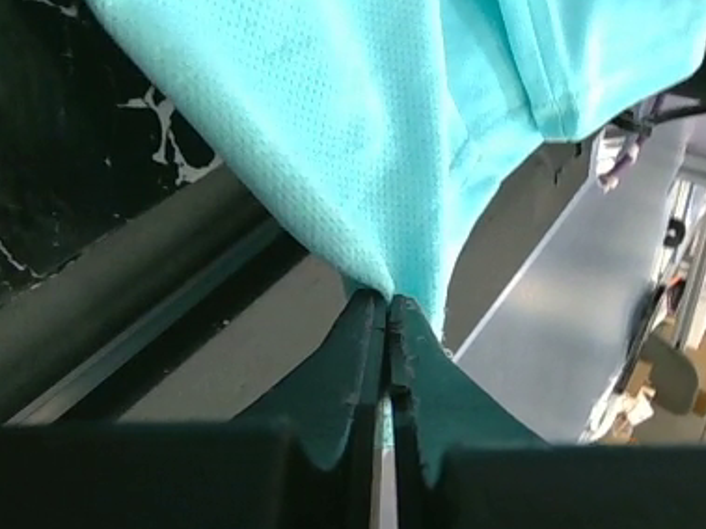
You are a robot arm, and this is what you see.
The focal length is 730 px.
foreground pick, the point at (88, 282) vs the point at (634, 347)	the point at (88, 282)
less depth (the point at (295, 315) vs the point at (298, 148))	the point at (298, 148)
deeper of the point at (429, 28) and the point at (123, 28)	the point at (429, 28)
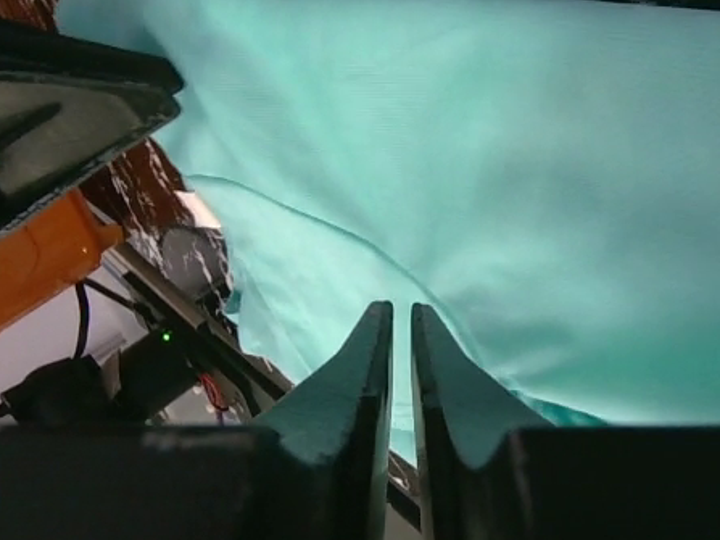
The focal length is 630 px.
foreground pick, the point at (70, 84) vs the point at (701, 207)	the point at (701, 207)
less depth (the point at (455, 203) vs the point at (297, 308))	the point at (455, 203)
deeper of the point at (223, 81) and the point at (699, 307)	the point at (223, 81)
